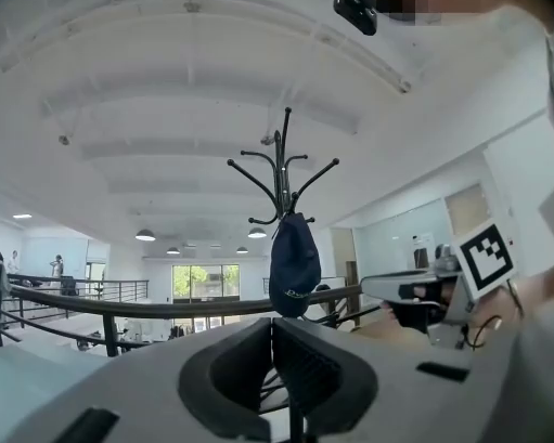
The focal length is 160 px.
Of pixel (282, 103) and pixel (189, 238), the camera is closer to pixel (282, 103).
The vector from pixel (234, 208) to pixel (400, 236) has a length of 518 cm.
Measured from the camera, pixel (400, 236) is 384 cm away.
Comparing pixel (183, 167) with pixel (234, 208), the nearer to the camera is pixel (183, 167).
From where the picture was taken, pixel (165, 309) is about 72 cm away.
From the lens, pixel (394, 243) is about 397 cm away.
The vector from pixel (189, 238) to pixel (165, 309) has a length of 642 cm.
